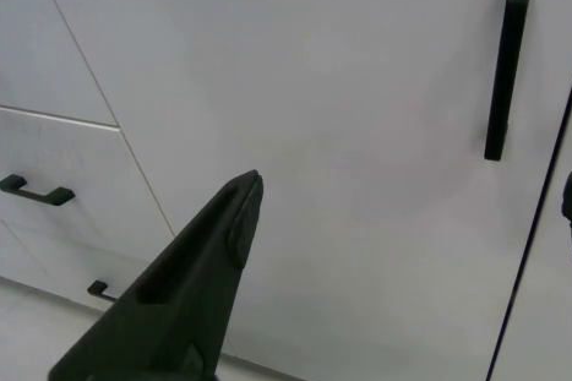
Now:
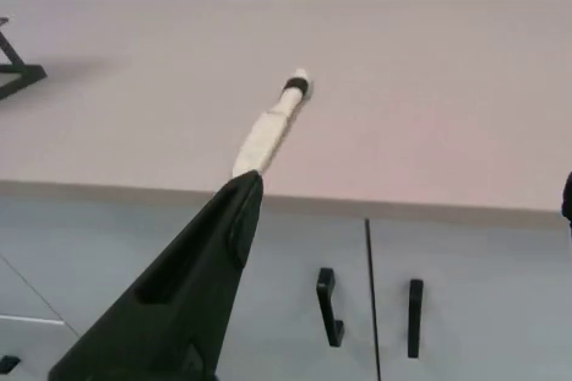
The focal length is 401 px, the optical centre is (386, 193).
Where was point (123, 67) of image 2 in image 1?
out of view
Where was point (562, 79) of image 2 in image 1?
out of view
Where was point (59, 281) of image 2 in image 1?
[122, 21]
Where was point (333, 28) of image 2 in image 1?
out of view
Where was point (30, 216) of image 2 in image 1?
out of view
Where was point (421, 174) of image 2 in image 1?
out of view
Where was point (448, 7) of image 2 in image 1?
out of view
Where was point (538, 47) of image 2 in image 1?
out of view
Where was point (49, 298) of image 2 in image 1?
[107, 67]
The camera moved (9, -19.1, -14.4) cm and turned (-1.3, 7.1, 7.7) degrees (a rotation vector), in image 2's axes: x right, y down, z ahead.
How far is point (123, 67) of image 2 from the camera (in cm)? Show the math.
Match in image 1: out of view, so can't triangulate
Depth by eye ≈ 45.8 cm
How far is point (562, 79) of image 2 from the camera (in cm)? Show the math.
Match in image 1: out of view, so can't triangulate
Depth by eye ≈ 40.2 cm
